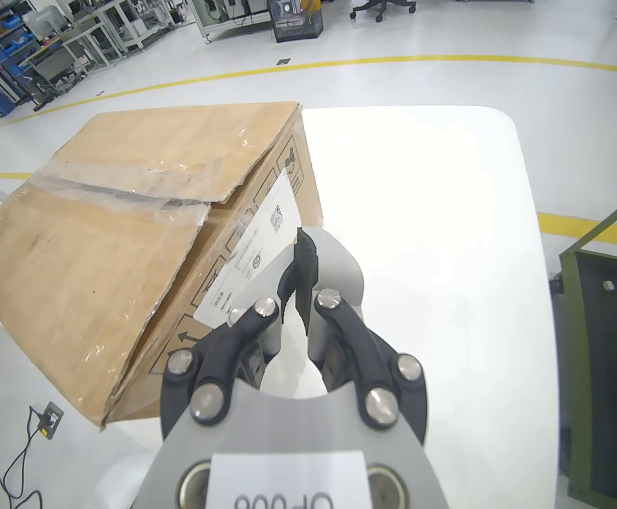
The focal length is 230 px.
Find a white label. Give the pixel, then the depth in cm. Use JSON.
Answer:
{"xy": [255, 251], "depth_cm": 18.1}

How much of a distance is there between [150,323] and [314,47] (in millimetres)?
2667

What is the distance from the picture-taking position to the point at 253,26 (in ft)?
8.74

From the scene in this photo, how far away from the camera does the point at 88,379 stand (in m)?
0.11

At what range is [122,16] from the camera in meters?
3.12

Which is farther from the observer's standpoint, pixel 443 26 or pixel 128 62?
pixel 128 62

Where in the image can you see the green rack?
(588,314)

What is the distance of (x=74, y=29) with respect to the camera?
3.06 m

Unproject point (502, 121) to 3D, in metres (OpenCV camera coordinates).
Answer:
(0.332, -0.203, 0.336)

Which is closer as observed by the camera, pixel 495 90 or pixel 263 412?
pixel 263 412

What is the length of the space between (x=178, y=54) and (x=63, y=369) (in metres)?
3.95

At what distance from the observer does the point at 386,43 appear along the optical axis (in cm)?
178.6

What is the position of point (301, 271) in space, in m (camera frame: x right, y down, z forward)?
(0.003, 0.012, 0.114)

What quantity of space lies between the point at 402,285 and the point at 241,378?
22.8 centimetres

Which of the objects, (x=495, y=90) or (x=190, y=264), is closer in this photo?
(x=190, y=264)

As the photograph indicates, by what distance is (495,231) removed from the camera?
10.14 inches

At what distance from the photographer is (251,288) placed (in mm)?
97

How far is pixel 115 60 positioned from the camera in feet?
11.30

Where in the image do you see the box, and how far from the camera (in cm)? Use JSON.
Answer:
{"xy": [120, 192], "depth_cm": 18.1}

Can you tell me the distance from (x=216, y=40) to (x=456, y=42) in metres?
2.69
